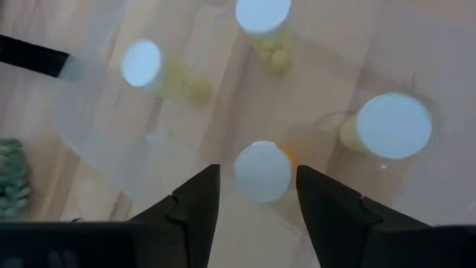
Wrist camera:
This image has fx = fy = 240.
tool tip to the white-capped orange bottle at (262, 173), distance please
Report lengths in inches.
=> 0.1 inches in a straight line.
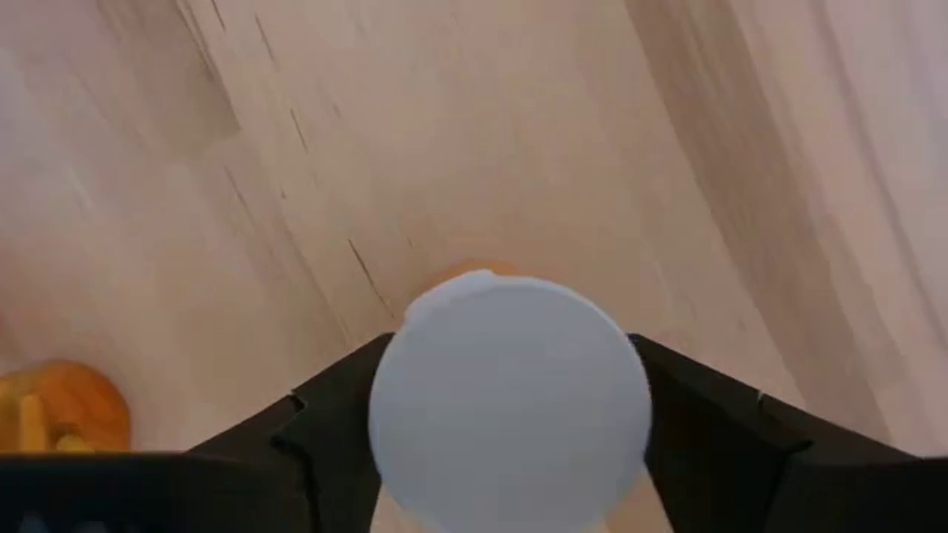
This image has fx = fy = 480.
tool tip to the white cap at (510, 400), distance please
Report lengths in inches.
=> 1.5 inches in a straight line.
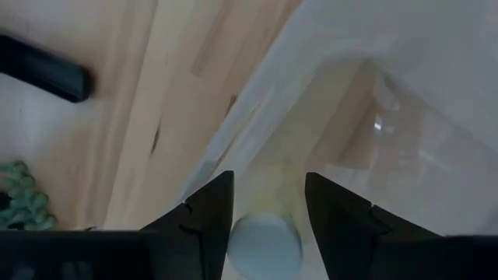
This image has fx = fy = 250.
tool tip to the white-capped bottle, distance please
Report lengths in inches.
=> 1.1 inches in a straight line.
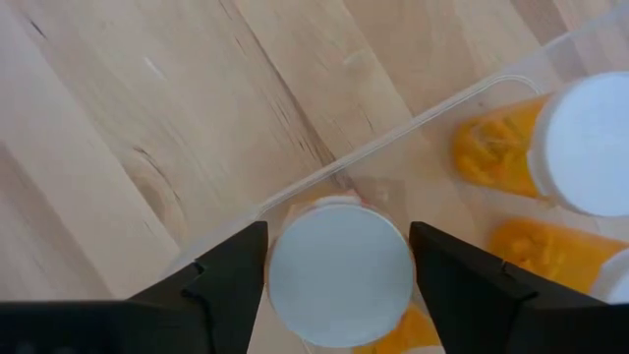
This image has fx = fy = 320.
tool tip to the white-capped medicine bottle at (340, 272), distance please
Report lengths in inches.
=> 1.1 inches in a straight line.
